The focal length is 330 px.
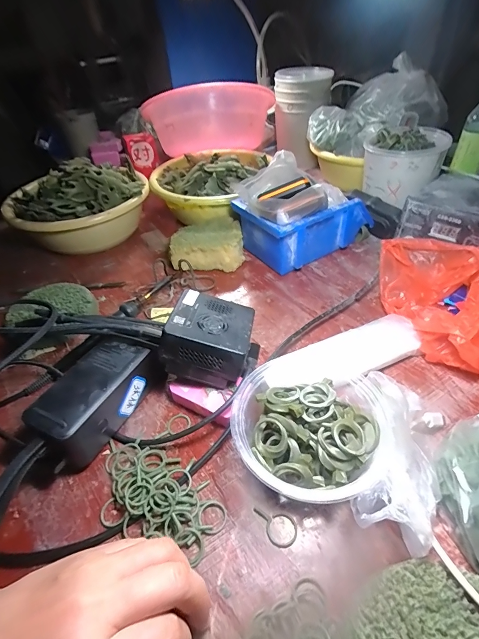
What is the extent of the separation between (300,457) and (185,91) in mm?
614

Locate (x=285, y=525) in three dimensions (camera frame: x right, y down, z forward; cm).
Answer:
(3.4, 15.4, 24.7)

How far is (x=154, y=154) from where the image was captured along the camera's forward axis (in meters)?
0.796

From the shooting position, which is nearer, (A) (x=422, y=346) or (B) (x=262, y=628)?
(B) (x=262, y=628)

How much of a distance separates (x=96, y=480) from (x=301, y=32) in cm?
110.7

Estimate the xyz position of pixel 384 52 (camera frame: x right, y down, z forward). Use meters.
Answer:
(0.456, -0.843, 1.046)

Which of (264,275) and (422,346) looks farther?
(264,275)

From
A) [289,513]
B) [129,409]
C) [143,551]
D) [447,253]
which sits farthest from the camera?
[447,253]

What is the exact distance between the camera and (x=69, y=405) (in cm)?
27.1

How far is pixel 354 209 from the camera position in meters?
0.472

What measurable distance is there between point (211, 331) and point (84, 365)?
0.400 ft

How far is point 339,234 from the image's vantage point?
493mm

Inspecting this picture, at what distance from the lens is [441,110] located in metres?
0.610

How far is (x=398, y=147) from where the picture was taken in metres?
0.477

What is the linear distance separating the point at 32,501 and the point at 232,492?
164 mm

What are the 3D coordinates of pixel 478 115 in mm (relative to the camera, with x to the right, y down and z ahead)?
(360, -308, 500)

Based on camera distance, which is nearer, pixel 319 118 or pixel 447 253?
pixel 447 253

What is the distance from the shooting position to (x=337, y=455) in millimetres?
236

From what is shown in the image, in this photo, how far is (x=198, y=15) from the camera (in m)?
0.773

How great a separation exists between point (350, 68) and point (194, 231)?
0.963 meters

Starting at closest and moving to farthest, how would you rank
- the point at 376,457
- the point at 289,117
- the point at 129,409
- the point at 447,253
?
the point at 376,457, the point at 129,409, the point at 447,253, the point at 289,117

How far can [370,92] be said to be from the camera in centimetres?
65.8

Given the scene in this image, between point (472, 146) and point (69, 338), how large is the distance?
0.651 m
